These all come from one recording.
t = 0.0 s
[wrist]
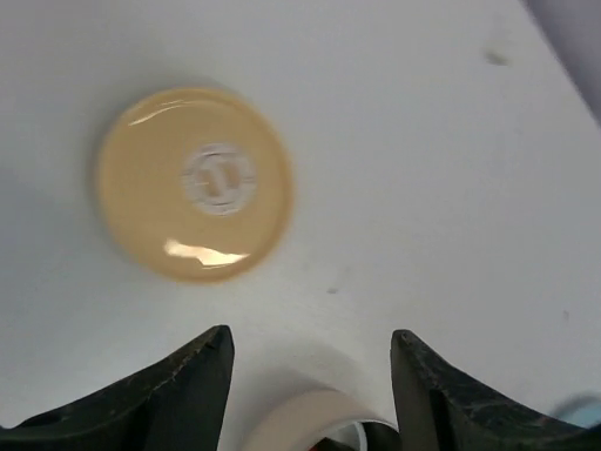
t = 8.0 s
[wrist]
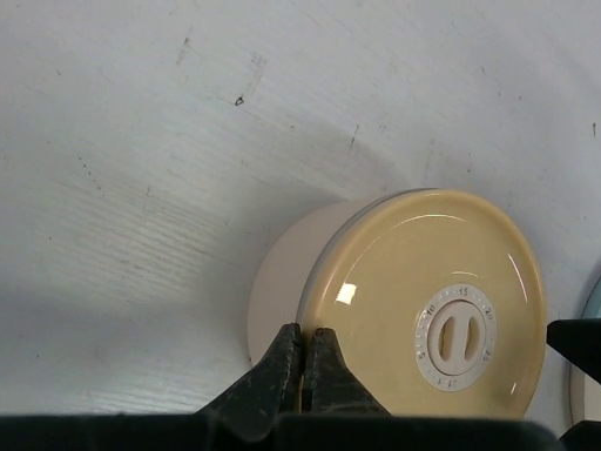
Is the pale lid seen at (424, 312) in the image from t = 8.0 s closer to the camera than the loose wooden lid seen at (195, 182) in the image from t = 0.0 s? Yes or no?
yes
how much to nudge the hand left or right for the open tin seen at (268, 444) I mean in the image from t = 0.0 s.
left: 0.035 m
